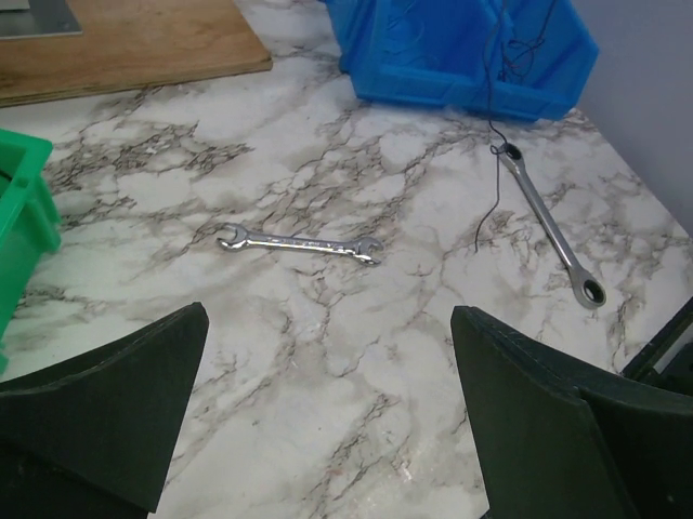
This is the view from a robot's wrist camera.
(1) Figure out whether the green bin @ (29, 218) lies left or right of the hand.
Solution: left
(2) Find the distance between the small silver wrench @ (246, 238) and the camera. Give it in centimeters. Leave out the unit.
Solution: 36.1
(3) You're trying to reach the small silver wrench @ (246, 238). Move left or right?
Solution: left
(4) Tool tip moves 20 centimeters along its heading. Still short of the green bin afterwards?
Solution: no
